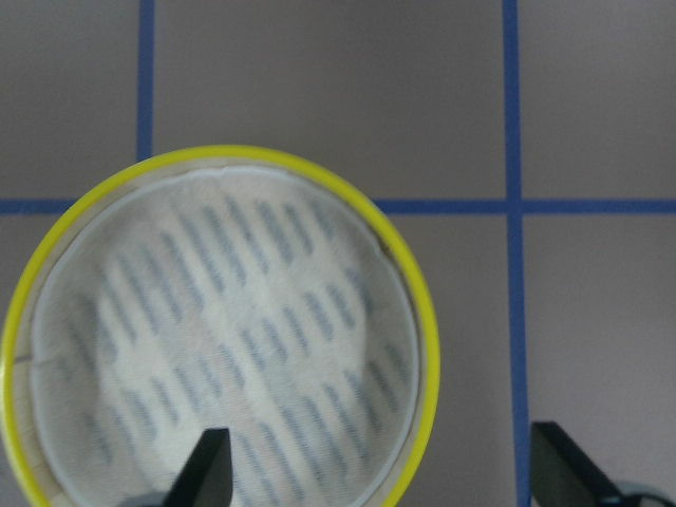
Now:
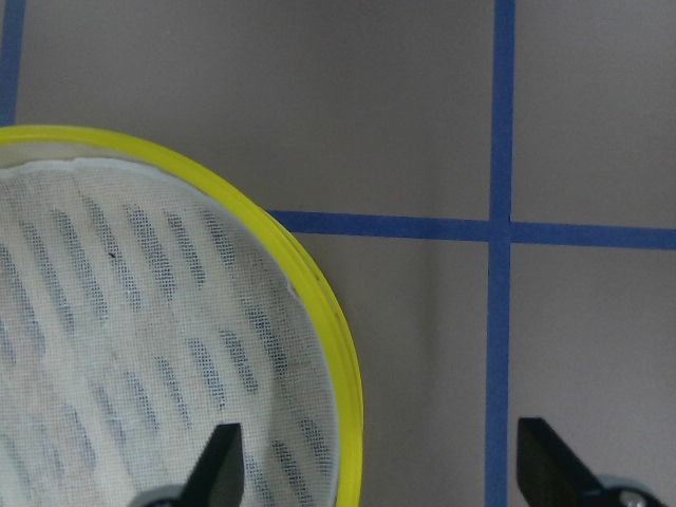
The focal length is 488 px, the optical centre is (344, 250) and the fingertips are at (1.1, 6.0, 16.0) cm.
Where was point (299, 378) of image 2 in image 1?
[383, 316]
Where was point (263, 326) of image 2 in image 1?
[357, 280]
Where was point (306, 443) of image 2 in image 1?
[391, 361]
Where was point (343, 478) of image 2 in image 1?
[425, 380]
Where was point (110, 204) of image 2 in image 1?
[244, 198]
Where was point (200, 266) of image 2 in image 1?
[310, 240]
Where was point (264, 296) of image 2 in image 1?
[357, 258]
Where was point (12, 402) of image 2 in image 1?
[182, 346]
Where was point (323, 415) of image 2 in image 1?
[402, 340]
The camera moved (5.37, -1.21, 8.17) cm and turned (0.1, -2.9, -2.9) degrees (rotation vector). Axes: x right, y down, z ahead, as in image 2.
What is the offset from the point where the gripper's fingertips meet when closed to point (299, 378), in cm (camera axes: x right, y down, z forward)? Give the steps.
In image 1: (383, 316)
Lens distortion: small
Without the rotation = (383, 316) rotated by (-0.1, 2.9, 2.9) degrees = (405, 320)
Disparity in x = 405 - 299 = 106 px
Pixels from centre = 405 - 344 = 61 px
Depth = (focal length × move right - pixels from centre × move ahead) / disparity = (488 × 5.37 - 61 × 8.17) / 106 = (2620.56 - 498.37) / 106 = 2122.19 / 106 = 20.0 cm
Right of the camera = (x - centre x) × depth / focal length = (299 - 344) × 20.0 / 488 = -1.8 cm
Down from the camera = (y - centre y) × depth / focal length = (378 - 250) × 20.0 / 488 = 5.2 cm
From the fingertips = (right, down, depth) - fingertips = (-1.8, 5.2, 20.0) - (1.1, 6.0, 16.0) = (-2.9, -0.8, 4.0) cm
Would the fingertips close on that exact spot? no
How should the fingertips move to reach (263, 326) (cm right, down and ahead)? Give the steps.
In image 1: (357, 280)
Lens distortion: small
Without the rotation = (357, 280) rotated by (-0.1, 2.9, 2.9) degrees = (380, 282)
Disparity in x = 380 - 263 = 117 px
Pixels from centre = 380 - 344 = 36 px
Depth = (focal length × move right - pixels from centre × move ahead) / disparity = (488 × 5.37 - 36 × 8.17) / 117 = (2620.56 - 294.12) / 117 = 2326.44 / 117 = 19.9 cm
Right of the camera = (x - centre x) × depth / focal length = (263 - 344) × 19.9 / 488 = -3.3 cm
Down from the camera = (y - centre y) × depth / focal length = (326 - 250) × 19.9 / 488 = 3.1 cm
From the fingertips = (right, down, depth) - fingertips = (-3.3, 3.1, 19.9) - (1.1, 6.0, 16.0) = (-4.4, -2.9, 3.9) cm
Would the fingertips close on that exact spot? no
